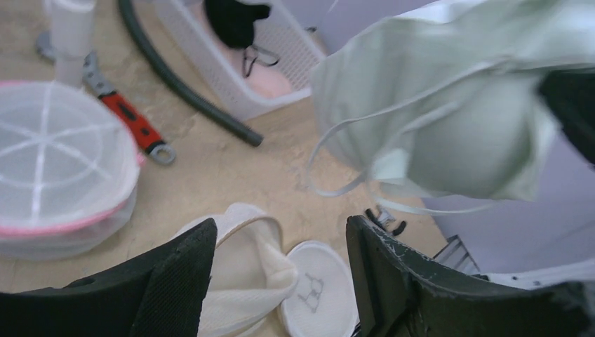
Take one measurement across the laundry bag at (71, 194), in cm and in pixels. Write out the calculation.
Real span ≈ 17.1 cm
Opposite edges: (71, 88), (71, 255)
Span in the image = 255 − 88 = 167 px
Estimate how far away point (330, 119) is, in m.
0.24
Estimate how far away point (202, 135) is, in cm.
49.9
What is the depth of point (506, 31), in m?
0.15
